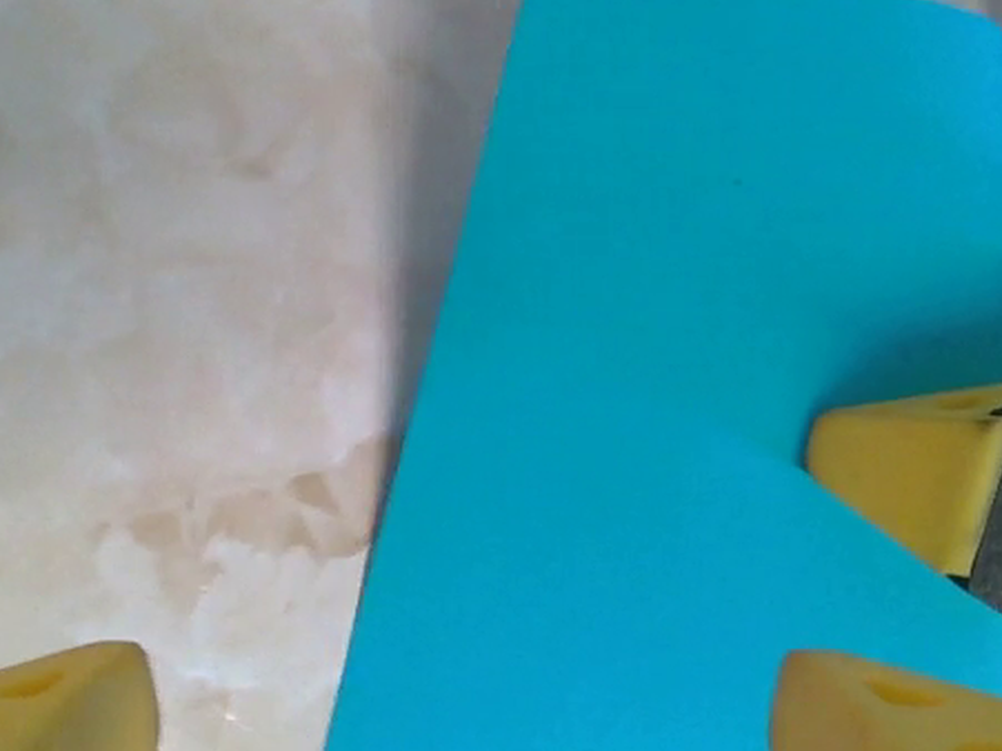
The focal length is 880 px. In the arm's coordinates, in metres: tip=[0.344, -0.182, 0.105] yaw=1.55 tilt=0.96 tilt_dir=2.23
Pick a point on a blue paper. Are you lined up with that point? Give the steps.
Blue paper: pixel (745, 209)
Spot straight below the gripper: (82, 591)
Offset right in the picture ≈ 0.112 m
Offset up in the picture ≈ 0.078 m
Picture right, in the arm's axes = (cos(yaw), sin(yaw)) = (cos(1.55), sin(1.55)) = (0.021, 1.000)
Picture up, in the arm's axes = (-sin(yaw), cos(yaw)) = (-1.000, 0.021)
Move = offset right × picture right + offset up × picture up = 0.112 × (0.021, 1.000) + 0.078 × (-1.000, 0.021) = (-0.076, 0.114) m
Goal = tip + move = (0.344, -0.182) + (-0.076, 0.114) = (0.268, -0.068) m
Length of the move = √((-0.076)² + 0.114²) = 0.137 m
Lined up (within 0.02 m)? 0.137 ≥ 0.02, so no
